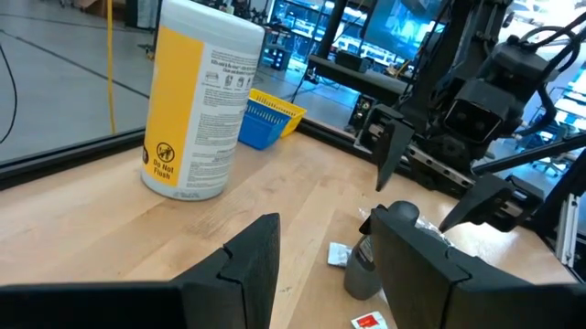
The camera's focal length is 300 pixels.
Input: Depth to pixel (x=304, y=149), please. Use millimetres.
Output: 661 millimetres from the camera.
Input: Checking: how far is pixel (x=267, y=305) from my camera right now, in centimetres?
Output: The camera is 8.4 centimetres from pixel (x=267, y=305).
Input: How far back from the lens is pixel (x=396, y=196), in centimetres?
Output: Somewhere near 58.7 centimetres.
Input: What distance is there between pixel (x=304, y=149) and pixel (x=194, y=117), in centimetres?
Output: Around 36.8 centimetres.
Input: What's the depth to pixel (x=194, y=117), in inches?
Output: Roughly 12.4 inches from the viewpoint.
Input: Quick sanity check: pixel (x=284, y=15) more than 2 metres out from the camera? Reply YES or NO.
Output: YES
